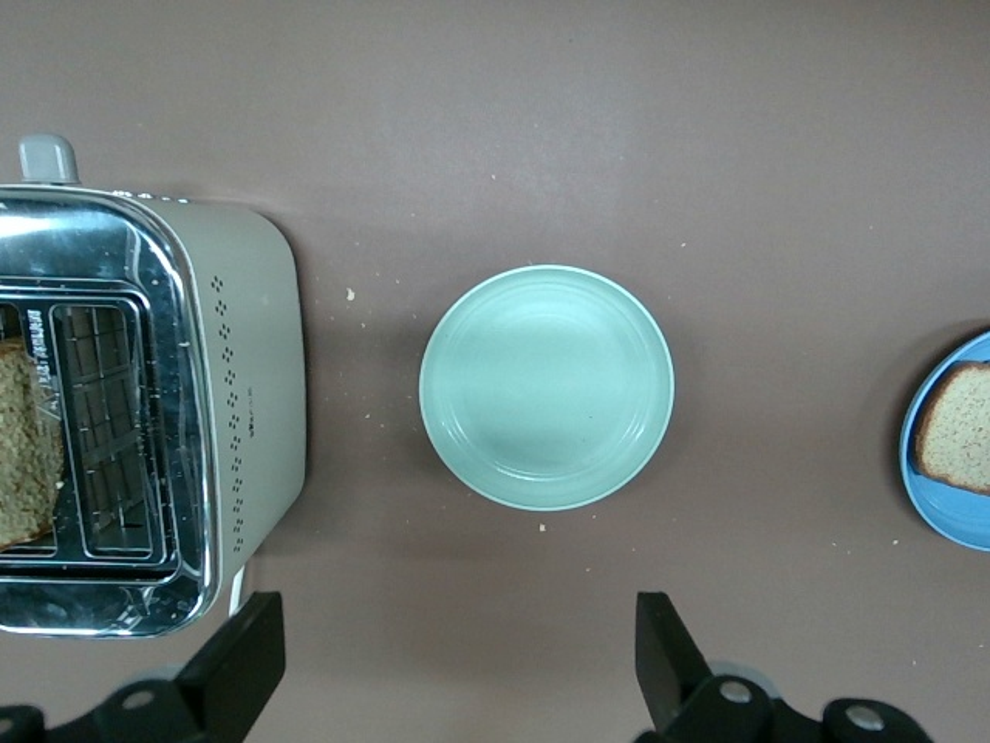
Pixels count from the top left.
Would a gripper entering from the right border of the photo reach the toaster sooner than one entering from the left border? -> No
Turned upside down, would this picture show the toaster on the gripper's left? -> No
